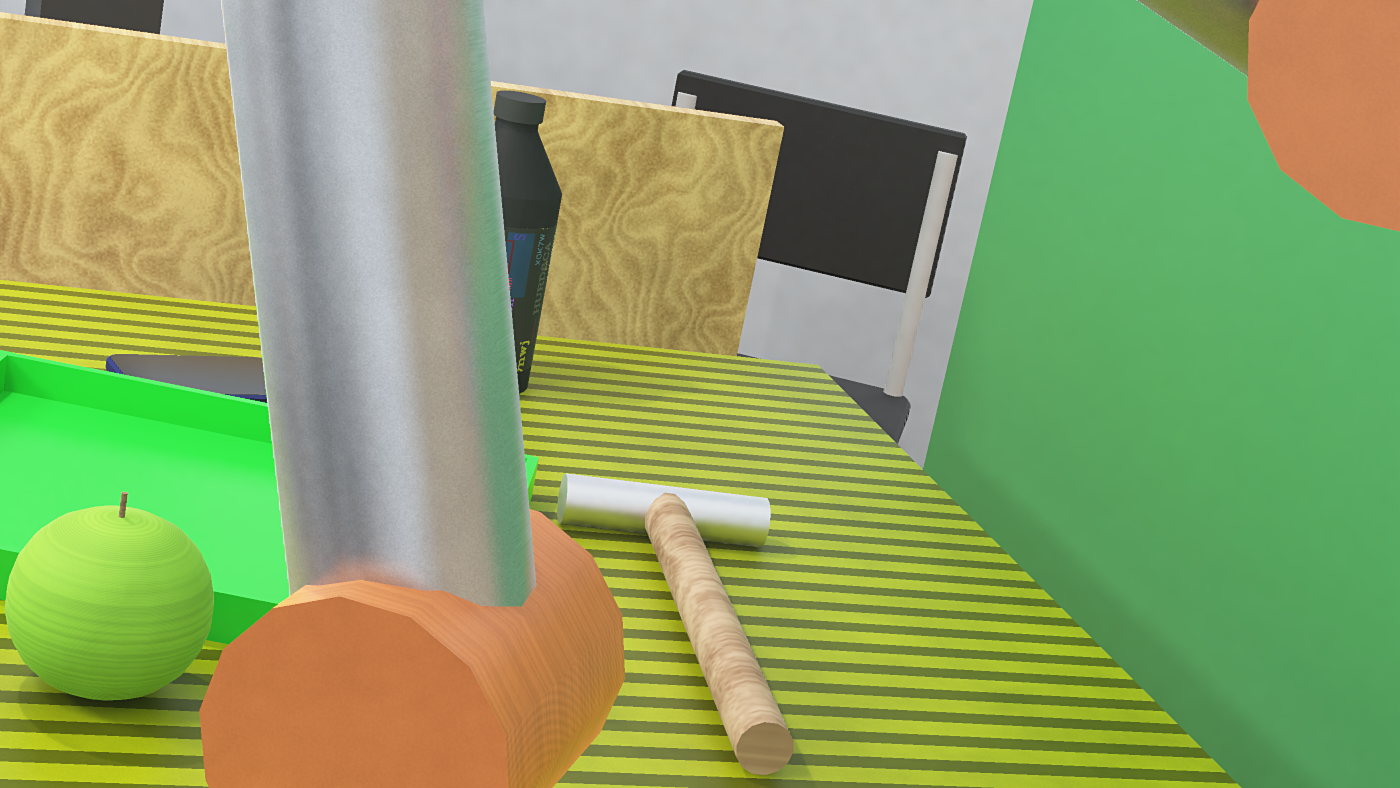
Input: Determine whether the point at column 585, row 3 or the hammer at column 697, row 592 is closer to the camera.
Output: the hammer at column 697, row 592
Input: With the point at column 673, row 692 as zero, what's the depth of the point at column 658, row 334?
Output: approx. 74 centimeters
Input: i need the depth for the point at column 607, row 302
Output: approx. 174 centimeters
Input: Please determine whether the point at column 714, row 642 is closer to the camera than the point at column 769, row 345. Return a boolean.
Output: true
Input: Give me the depth of the point at column 629, row 656.
Output: approx. 105 centimeters
Input: For the log: distance between the hammer at column 697, row 592 and the point at column 714, row 642?
Output: approx. 5 centimeters
